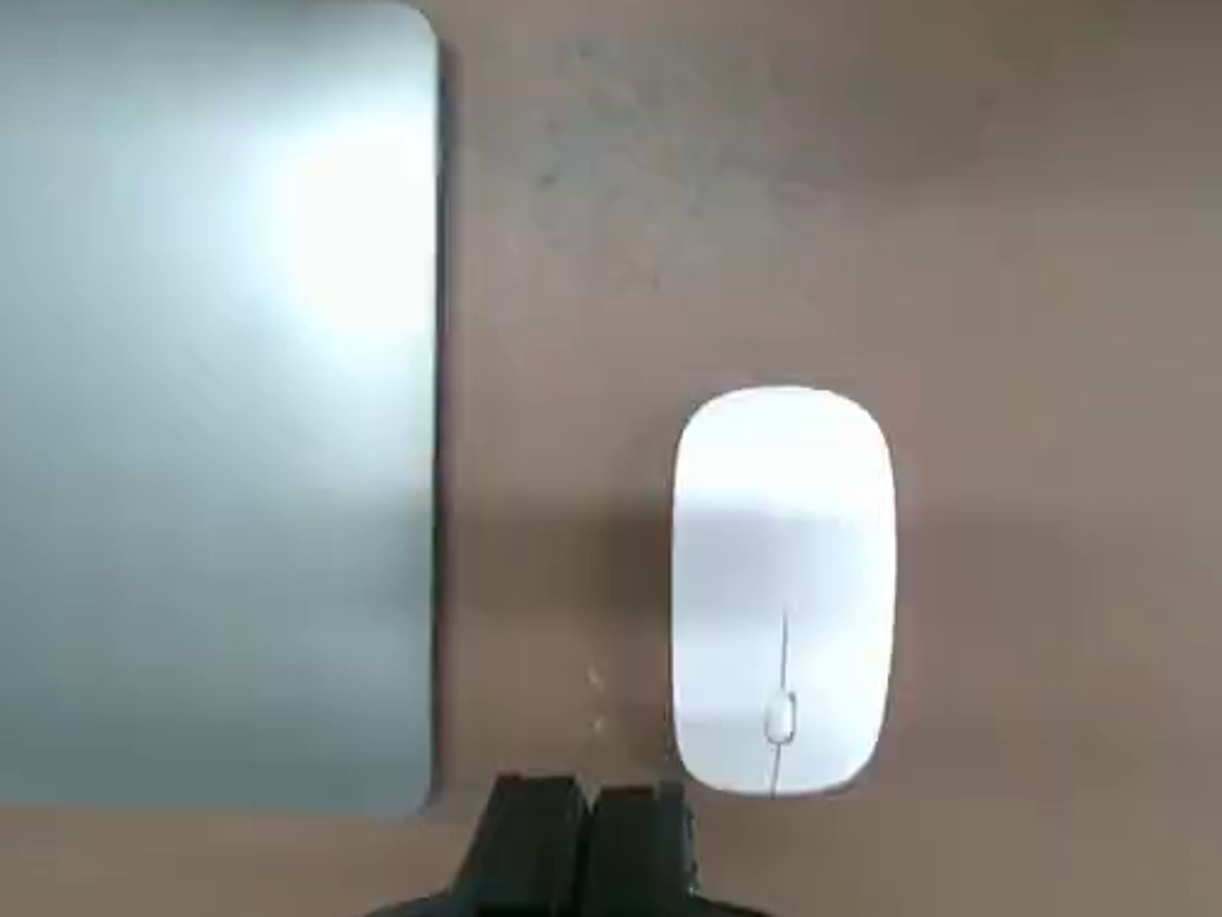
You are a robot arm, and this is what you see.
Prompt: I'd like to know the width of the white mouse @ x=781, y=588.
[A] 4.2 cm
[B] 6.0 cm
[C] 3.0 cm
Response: B

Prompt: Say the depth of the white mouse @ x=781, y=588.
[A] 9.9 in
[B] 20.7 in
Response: A

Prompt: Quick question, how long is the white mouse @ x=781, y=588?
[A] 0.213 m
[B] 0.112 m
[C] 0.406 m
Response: B

